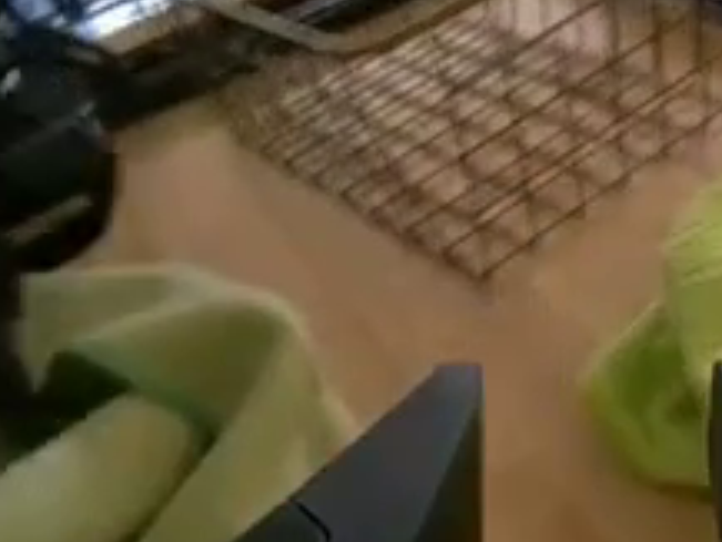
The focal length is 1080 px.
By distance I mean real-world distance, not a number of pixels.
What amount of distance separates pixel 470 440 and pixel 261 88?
1.911 ft

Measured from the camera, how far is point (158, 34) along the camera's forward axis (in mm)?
707

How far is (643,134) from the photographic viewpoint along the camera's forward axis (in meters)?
0.485

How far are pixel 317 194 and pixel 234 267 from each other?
60mm

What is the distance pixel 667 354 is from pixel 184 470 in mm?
153

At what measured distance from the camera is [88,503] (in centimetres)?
31.8

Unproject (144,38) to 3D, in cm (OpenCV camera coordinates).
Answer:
(-13.5, -14.9, 70.6)

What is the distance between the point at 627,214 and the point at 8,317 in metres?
0.239

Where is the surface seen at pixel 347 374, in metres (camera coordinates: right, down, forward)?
(-0.004, 0.039, 0.415)

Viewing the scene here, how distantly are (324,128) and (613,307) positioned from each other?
23.9cm

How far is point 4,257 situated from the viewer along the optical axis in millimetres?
364

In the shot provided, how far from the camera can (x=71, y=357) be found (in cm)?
35.6

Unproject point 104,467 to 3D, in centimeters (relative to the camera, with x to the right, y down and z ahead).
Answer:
(-7.2, 5.6, 32.5)

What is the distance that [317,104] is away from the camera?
0.611 meters

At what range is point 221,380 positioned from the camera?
34.3 cm

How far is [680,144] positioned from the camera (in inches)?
18.43

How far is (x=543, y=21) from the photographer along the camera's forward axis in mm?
617
